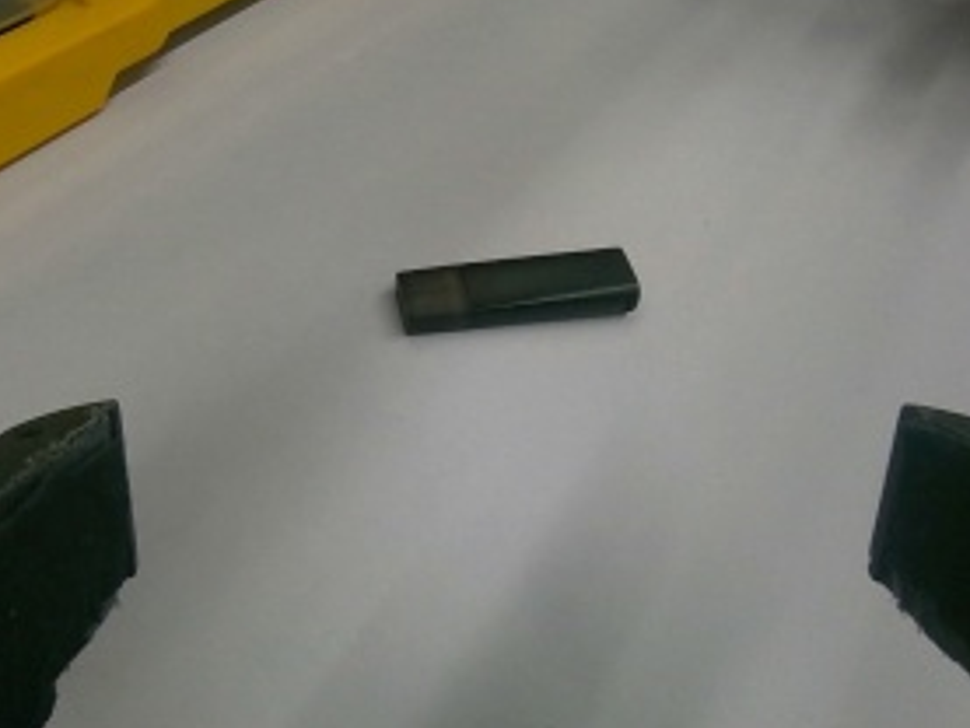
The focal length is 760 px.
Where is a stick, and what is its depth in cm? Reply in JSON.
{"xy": [516, 292], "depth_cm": 19.0}
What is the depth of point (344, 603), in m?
0.147
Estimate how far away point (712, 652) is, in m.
0.149
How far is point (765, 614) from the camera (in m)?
0.155
